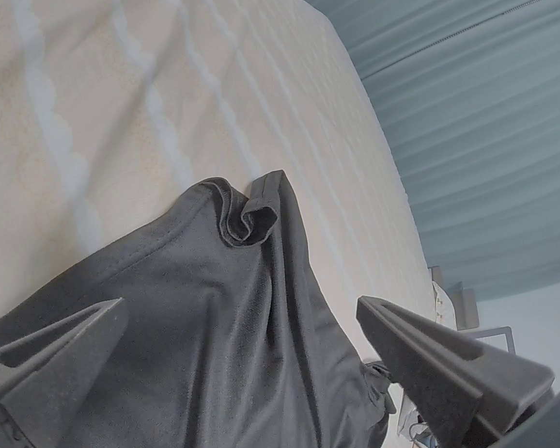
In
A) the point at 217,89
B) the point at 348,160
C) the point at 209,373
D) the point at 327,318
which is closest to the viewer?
the point at 209,373

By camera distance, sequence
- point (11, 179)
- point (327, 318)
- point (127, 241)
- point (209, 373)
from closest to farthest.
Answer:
point (11, 179) → point (127, 241) → point (209, 373) → point (327, 318)

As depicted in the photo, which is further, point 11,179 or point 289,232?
point 289,232

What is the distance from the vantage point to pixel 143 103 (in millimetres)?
138

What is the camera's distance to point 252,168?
22.5cm

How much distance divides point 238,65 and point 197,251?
0.208 meters

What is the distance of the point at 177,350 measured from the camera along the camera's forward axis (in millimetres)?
135

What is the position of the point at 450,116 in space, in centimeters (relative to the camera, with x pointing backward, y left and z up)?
(-113.7, -92.8, 52.5)

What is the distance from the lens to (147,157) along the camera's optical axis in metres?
0.138

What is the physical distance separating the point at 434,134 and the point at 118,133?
1505 mm

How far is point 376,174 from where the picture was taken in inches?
26.32

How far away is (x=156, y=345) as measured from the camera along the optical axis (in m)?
0.125

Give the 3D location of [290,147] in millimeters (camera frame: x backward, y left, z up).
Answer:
(-293, -14, 91)

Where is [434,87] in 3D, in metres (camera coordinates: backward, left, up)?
(-1.096, -0.836, 0.672)

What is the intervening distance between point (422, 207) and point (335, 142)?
125.4 cm

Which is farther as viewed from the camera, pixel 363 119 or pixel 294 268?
pixel 363 119

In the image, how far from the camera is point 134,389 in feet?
0.359

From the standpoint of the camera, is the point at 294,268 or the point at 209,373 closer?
the point at 209,373

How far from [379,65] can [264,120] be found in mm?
1275

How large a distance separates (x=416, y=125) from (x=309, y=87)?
3.673 feet

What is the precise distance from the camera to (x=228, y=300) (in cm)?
17.2

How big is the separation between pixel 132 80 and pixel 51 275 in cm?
13.0

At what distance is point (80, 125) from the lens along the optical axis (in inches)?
4.05
